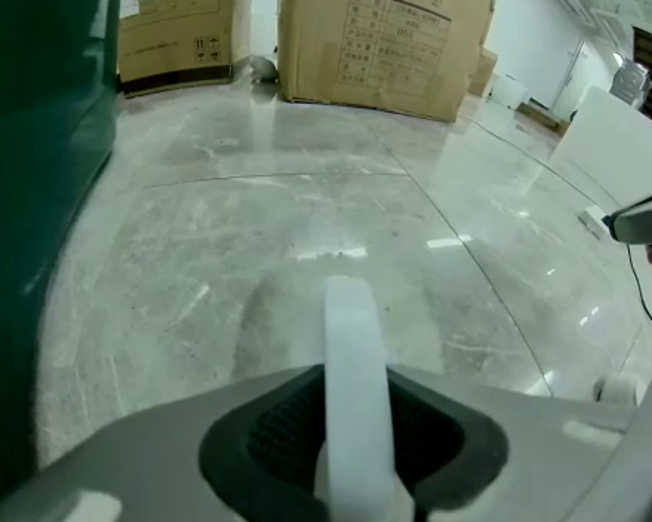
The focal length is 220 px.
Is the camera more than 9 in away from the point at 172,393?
nope
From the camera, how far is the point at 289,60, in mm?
It's roughly 437 mm from the lens.
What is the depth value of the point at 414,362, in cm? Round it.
Estimated at 15 cm.
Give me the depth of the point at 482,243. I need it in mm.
About 247 mm.
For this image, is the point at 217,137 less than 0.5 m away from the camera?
yep
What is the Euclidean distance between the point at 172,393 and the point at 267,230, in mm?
161 mm
